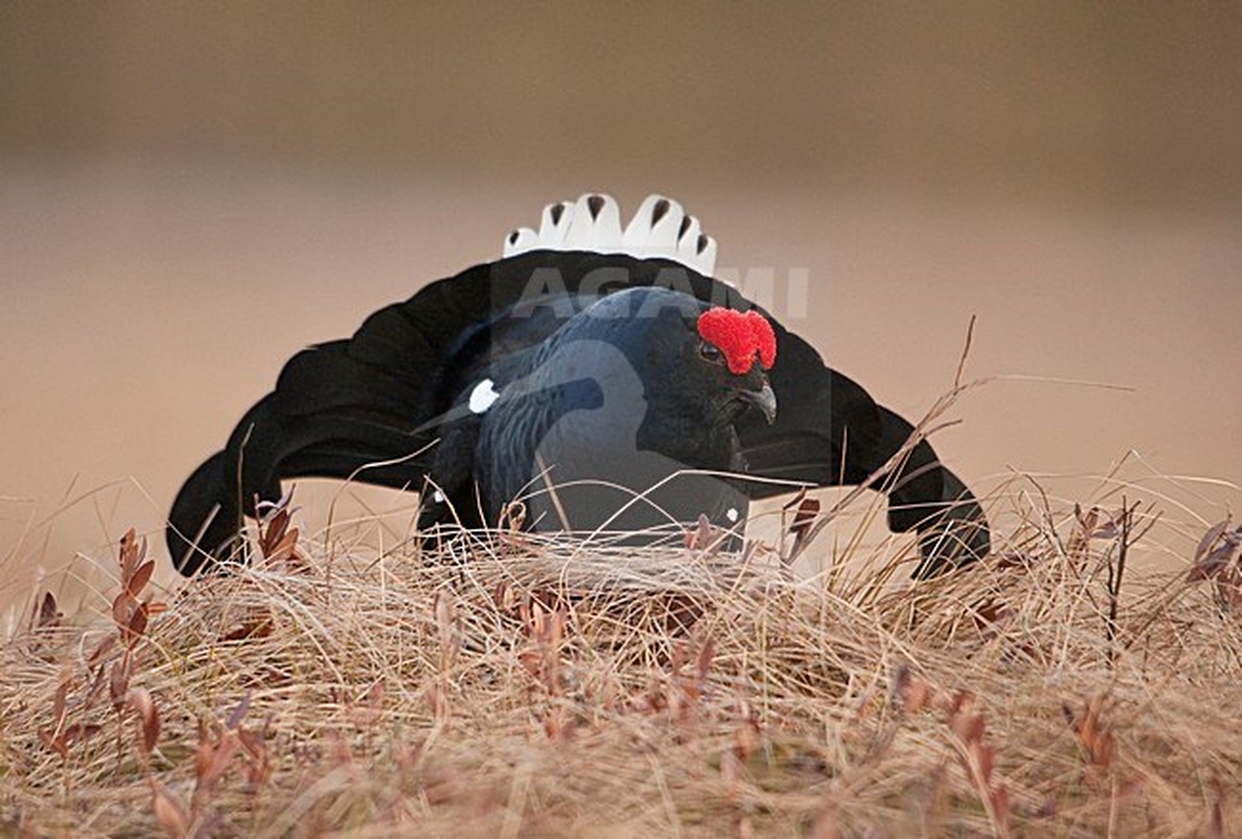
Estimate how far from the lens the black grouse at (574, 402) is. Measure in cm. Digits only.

96.8

